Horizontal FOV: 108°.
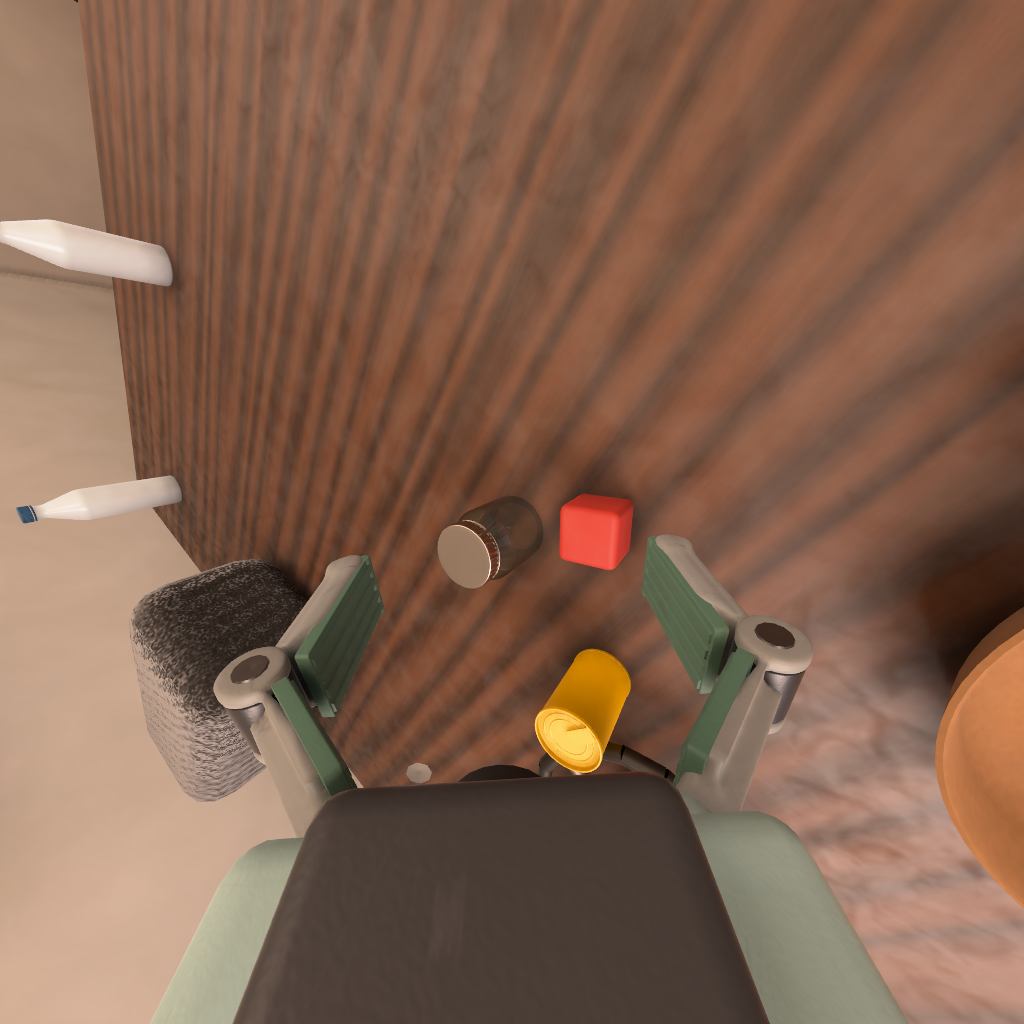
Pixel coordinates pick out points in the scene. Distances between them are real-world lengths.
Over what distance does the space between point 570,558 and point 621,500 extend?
66 mm

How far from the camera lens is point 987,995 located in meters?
0.281

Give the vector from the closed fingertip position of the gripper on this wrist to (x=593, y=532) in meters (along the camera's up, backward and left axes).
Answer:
(0.006, -0.160, -0.065)

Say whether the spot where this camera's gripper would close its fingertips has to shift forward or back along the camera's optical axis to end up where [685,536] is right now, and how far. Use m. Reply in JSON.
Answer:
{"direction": "forward", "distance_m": 0.172}

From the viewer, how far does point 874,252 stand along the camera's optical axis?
0.692 ft

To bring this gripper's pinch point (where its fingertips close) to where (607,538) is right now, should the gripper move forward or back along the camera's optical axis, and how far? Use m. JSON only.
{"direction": "forward", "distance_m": 0.155}

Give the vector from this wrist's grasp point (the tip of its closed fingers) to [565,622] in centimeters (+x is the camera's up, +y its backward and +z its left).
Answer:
(-9.6, -26.1, -5.7)

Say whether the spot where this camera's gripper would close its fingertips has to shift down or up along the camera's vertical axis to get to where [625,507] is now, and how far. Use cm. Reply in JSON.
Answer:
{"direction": "up", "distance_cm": 2.6}

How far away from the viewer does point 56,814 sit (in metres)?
0.778

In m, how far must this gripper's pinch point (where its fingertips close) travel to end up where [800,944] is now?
0.105

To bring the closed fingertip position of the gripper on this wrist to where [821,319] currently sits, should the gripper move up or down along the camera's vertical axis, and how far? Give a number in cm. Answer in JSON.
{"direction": "up", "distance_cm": 14.1}

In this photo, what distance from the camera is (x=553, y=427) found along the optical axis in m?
0.343

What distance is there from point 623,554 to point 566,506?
64 mm

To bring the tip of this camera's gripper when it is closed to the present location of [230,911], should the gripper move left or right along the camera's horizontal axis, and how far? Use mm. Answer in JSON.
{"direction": "left", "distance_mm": 30}

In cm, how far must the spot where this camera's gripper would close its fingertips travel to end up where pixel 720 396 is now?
22.7

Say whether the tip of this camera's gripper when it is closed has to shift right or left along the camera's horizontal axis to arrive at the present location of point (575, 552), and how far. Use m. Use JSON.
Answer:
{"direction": "right", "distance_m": 0.053}

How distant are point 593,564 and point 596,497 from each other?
0.198 feet

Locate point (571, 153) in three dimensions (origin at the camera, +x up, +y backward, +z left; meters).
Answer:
(0.267, -0.276, -0.044)

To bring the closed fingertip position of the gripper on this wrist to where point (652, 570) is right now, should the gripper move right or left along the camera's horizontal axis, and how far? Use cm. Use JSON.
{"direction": "right", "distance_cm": 4.8}

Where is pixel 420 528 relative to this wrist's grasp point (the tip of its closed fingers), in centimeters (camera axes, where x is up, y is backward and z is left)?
(0.1, -34.2, 11.7)
